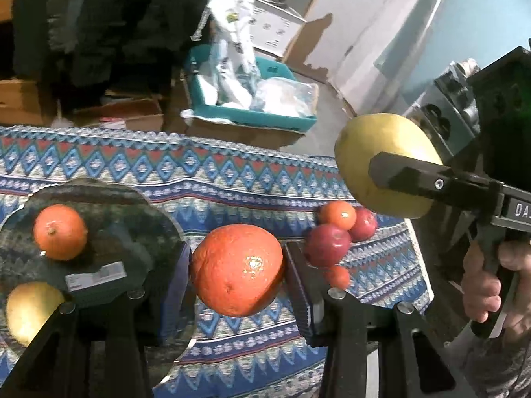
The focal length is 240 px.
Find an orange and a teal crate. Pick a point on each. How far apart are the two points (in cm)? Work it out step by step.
Orange: pixel (236, 270), depth ≈ 9.7 cm
Teal crate: pixel (200, 53), depth ≈ 56.8 cm
Offset across the image ≈ 39.4 cm
Depth offset = 56.8 - 9.7 = 47.1 cm
Total distance = √(offset across the image² + depth offset²) = √(39.4² + 47.1²) = 61.4 cm
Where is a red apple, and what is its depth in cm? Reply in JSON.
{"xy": [329, 243], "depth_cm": 33.9}
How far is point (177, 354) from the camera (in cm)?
17.7
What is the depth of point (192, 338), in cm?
18.8
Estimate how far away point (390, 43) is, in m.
1.28
